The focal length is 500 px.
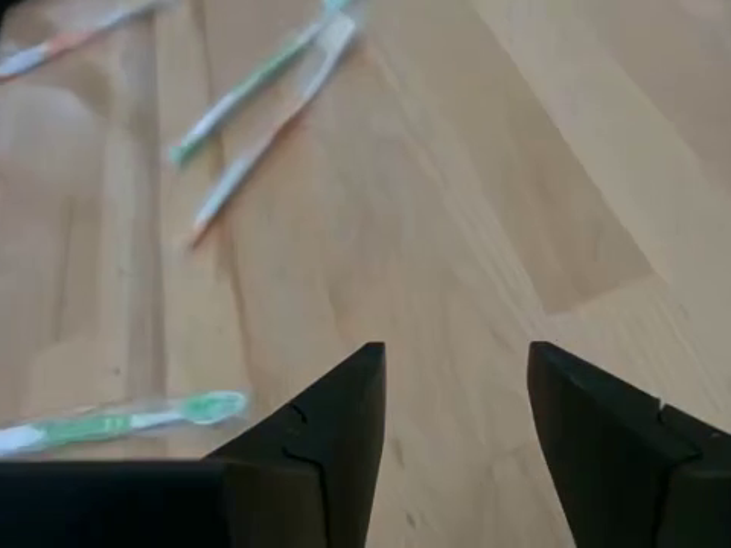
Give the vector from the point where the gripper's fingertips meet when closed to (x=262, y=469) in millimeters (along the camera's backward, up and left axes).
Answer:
(65, 3, 29)

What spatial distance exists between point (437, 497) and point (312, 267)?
12.7 centimetres

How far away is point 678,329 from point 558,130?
0.384 feet

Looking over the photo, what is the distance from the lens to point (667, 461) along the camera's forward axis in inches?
2.20

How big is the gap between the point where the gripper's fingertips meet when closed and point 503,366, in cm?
10.2

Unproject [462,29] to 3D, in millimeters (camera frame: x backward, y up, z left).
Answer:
(-306, 153, -61)

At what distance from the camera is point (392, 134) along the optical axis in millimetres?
284

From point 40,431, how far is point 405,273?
202 millimetres

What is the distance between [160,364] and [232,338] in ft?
0.136

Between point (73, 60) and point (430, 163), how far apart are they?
371 millimetres

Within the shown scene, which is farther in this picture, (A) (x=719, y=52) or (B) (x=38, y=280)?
(B) (x=38, y=280)

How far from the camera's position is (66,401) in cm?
27.4

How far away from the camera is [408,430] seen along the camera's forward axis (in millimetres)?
203

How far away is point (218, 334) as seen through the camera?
26.0 cm

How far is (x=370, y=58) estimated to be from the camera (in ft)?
1.056

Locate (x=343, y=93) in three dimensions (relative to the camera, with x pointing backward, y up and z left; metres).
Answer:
(-0.315, 0.114, 0.013)

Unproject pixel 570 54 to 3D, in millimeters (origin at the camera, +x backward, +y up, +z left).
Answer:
(-267, 123, -114)

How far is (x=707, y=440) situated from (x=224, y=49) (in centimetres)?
40.5

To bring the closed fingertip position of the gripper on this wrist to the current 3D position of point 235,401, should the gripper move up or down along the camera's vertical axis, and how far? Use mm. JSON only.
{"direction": "down", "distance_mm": 38}

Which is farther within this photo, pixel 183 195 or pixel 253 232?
pixel 183 195

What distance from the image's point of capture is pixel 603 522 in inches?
2.80

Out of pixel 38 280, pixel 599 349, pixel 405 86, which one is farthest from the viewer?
pixel 38 280

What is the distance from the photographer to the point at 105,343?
0.284 meters

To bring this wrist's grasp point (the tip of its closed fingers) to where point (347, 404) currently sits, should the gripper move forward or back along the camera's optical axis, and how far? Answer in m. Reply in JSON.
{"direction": "back", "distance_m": 0.033}

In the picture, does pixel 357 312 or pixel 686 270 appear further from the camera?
pixel 357 312

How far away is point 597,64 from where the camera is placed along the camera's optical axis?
257 mm

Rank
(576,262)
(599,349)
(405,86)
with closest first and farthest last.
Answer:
(599,349)
(576,262)
(405,86)
